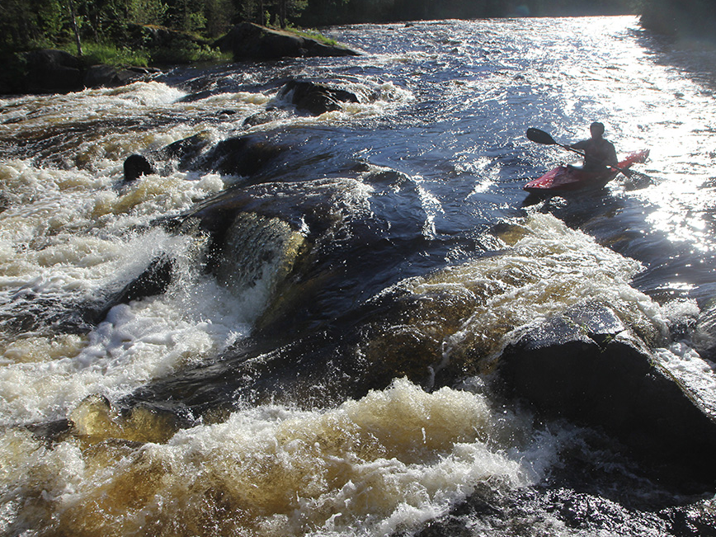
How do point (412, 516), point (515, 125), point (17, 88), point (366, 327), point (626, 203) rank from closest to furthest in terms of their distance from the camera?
point (412, 516) < point (366, 327) < point (626, 203) < point (515, 125) < point (17, 88)

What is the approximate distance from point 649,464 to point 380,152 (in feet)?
24.1

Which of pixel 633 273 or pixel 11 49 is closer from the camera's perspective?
pixel 633 273

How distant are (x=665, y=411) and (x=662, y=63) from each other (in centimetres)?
1905

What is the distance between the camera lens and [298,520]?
2.95 meters

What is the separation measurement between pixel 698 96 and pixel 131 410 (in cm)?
1521

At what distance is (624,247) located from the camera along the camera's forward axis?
19.3ft

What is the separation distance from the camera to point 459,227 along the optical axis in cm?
649

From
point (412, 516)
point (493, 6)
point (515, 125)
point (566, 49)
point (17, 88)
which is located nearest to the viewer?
point (412, 516)

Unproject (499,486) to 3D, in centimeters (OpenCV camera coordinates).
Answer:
(88, 136, 315)

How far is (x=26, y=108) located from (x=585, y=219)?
13.8 meters

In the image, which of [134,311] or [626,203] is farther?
[626,203]

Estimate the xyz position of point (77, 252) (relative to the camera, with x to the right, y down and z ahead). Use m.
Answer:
(-3.61, -0.21, 6.60)

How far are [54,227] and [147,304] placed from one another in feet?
9.30

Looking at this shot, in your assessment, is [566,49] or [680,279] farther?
[566,49]

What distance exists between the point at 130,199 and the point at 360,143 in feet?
14.4

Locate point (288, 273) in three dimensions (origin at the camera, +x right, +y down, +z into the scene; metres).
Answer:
(-0.76, 0.05, 5.54)

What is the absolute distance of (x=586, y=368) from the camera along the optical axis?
354 cm

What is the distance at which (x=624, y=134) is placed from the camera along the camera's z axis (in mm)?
10612

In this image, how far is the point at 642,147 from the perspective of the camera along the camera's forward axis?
9.79 meters

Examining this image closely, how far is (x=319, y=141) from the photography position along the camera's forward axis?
9.89m

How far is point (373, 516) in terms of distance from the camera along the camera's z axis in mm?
2959

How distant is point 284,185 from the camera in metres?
7.55
